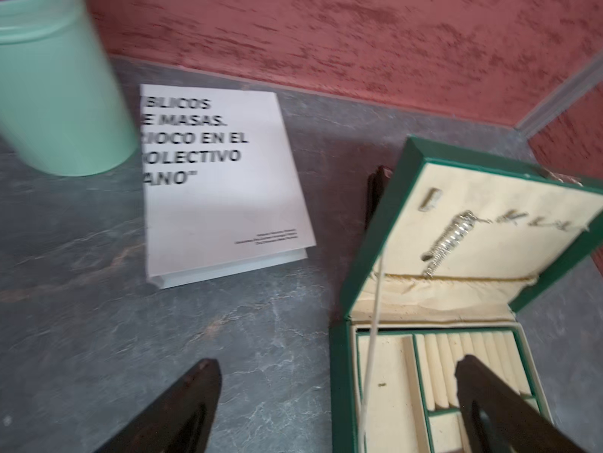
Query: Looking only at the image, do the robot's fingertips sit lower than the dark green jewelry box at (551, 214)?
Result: Yes.
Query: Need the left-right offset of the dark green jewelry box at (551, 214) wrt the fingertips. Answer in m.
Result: 0.190 m to the right, more or less.
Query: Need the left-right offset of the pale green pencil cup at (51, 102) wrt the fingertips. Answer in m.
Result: 0.232 m to the left, more or less.
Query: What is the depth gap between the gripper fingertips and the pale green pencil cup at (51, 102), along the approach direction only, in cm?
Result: Still 16.4 cm.
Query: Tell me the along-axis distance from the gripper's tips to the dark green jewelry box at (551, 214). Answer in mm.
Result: It's 142 mm.
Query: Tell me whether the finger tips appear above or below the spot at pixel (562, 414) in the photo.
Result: The finger tips appear above the spot at pixel (562, 414) in the photo.
